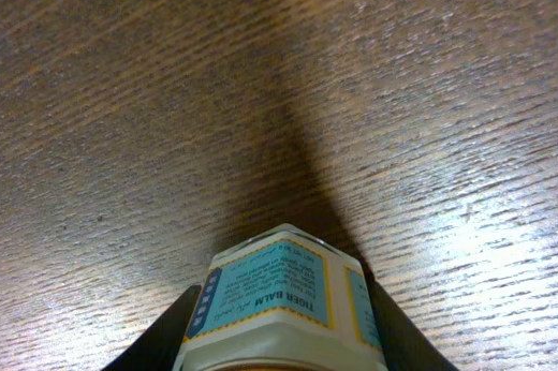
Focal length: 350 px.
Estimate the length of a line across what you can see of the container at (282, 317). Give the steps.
True size ≈ 3.9 cm
Edge pixels: (199, 297), (368, 297)
Size in pixels = 368 - 199 = 169 px
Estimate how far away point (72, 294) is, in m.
0.110
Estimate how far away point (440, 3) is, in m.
0.068
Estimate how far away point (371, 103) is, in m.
0.076
